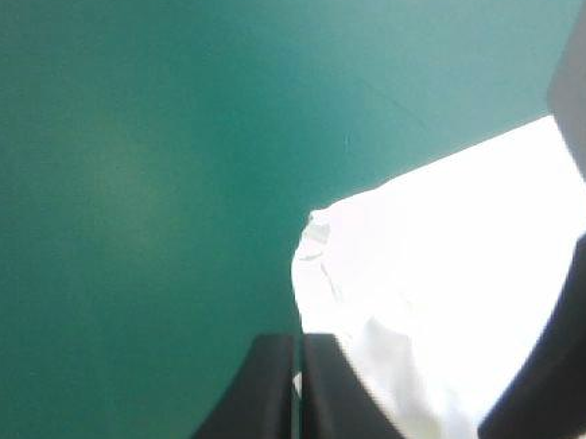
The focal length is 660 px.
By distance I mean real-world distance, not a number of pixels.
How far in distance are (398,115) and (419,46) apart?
4.4cm

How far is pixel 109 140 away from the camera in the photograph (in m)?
0.443

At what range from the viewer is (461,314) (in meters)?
0.352

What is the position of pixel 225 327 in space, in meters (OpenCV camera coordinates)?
(-0.039, 0.063, 0.391)

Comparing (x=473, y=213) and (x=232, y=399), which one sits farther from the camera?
(x=473, y=213)

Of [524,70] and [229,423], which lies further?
[524,70]

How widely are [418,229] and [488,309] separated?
0.056m

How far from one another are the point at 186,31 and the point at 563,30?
0.234m

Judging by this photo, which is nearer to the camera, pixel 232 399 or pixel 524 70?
pixel 232 399

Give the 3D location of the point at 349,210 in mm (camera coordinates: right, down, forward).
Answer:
(32, -5, 381)

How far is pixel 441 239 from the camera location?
1.192 feet

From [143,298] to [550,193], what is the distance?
24.3 centimetres

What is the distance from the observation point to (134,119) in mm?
441

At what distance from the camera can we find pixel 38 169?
0.455 m

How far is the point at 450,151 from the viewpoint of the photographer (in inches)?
14.72

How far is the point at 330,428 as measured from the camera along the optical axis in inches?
3.33

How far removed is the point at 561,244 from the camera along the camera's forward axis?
346 millimetres

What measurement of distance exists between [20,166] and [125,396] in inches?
6.98

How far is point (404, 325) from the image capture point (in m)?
0.359

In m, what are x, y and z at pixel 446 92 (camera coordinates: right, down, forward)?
(0.088, -0.073, 0.382)
